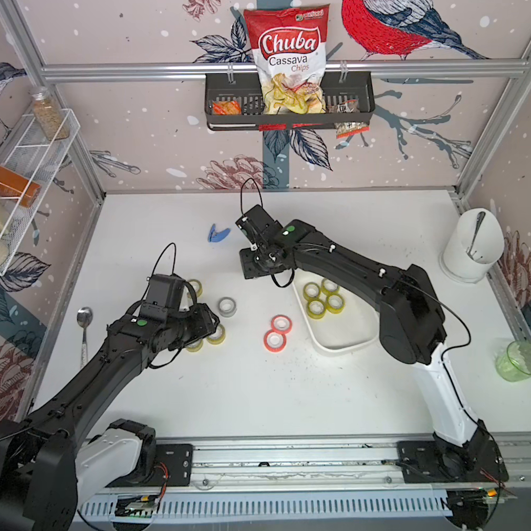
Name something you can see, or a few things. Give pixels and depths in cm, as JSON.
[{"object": "Chuba cassava chips bag", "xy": [289, 43], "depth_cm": 81.8}, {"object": "glass spice jar", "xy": [49, 118], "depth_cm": 86.5}, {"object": "orange sauce bottle", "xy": [0, 181], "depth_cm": 72.2}, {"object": "blue tape cutter", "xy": [215, 237], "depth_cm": 109.6}, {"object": "metal spoon", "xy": [85, 316], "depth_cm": 93.7}, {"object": "green plastic cup", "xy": [519, 362], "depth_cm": 86.7}]
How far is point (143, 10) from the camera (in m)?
0.865
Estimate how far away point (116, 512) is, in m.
0.712
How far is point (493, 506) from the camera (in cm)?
68.4
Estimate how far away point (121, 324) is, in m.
0.613
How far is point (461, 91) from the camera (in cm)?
104.2
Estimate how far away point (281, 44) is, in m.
0.814
